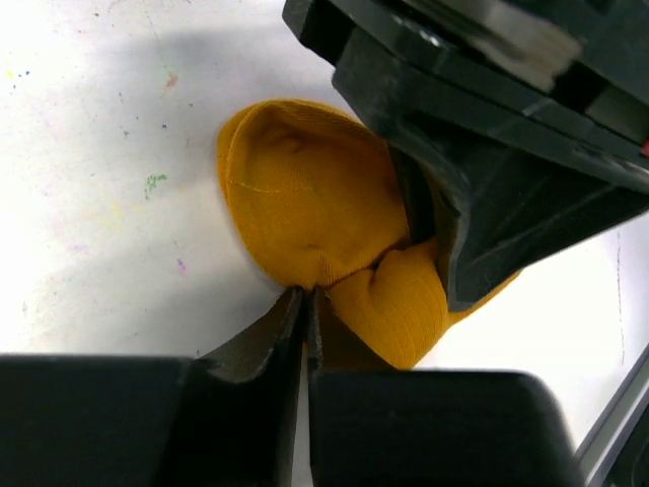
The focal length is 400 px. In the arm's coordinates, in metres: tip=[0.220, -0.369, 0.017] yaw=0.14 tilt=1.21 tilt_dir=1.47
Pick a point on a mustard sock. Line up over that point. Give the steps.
Mustard sock: pixel (309, 187)
Spot straight below the gripper: (298, 295)
Offset right in the picture ≈ -0.005 m (measured parallel to the ground, though from here the point appears right of the landing spot)
Offset up in the picture ≈ 0.039 m
Picture right, in the arm's axes = (cos(yaw), sin(yaw)) = (cos(0.14), sin(0.14)) = (0.990, 0.140)
Picture up, in the arm's axes = (-sin(yaw), cos(yaw)) = (-0.140, 0.990)
Move = offset right × picture right + offset up × picture up = -0.005 × (0.990, 0.140) + 0.039 × (-0.140, 0.990) = (-0.010, 0.038) m
Goal = tip + move = (0.220, -0.369) + (-0.010, 0.038) = (0.210, -0.331) m
Length of the move = √((-0.010)² + 0.038²) = 0.039 m
Lined up before the move (within 0.02 m)? 0.039 ≥ 0.02, so no
